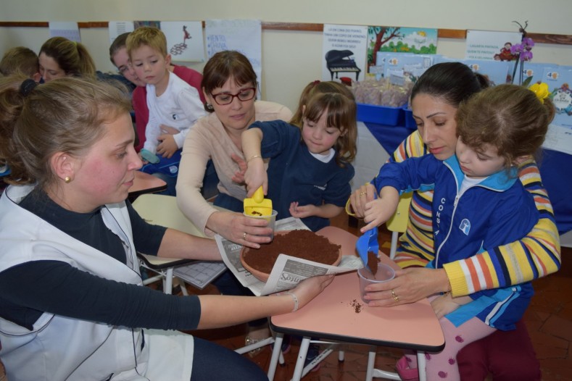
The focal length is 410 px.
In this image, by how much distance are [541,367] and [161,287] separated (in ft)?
7.06

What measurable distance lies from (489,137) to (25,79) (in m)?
1.30

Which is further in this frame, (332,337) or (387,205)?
(387,205)

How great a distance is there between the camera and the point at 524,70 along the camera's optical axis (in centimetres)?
261

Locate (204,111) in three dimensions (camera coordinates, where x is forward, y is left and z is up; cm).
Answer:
(287, 57, 56)

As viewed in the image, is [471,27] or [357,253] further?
[471,27]

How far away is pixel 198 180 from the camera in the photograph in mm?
1770

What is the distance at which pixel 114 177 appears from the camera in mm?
1104

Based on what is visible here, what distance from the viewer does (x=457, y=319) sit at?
132cm

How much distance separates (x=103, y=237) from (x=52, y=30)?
499cm

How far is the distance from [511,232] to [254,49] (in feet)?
10.6

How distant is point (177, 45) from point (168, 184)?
2425mm

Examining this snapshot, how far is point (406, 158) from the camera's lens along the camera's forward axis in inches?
67.6

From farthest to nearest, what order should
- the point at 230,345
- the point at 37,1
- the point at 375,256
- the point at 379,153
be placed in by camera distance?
the point at 37,1 → the point at 379,153 → the point at 230,345 → the point at 375,256

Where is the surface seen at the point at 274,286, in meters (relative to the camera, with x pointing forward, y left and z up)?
(1.18, 0.03, -0.28)

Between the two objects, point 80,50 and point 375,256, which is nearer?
point 375,256

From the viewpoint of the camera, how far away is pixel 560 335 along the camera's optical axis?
7.41 ft

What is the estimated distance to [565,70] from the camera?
2443 millimetres

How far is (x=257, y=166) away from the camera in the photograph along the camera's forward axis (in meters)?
1.54

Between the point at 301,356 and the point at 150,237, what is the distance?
2.22ft

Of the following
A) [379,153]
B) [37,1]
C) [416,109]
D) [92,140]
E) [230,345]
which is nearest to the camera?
[92,140]

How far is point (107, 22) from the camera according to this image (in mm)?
4715

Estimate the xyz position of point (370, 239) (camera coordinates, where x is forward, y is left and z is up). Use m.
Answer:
(1.26, -0.26, -0.15)
